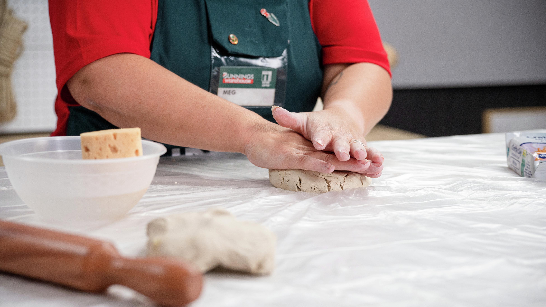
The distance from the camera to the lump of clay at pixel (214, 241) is 52 cm.
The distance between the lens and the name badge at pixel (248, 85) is 102 cm.
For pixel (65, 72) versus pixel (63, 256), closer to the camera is pixel (63, 256).
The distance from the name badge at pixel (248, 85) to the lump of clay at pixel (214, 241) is 54 cm.
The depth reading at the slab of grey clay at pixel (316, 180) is 77 cm.
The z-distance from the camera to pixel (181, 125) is 84 cm.
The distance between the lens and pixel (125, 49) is 83 cm.
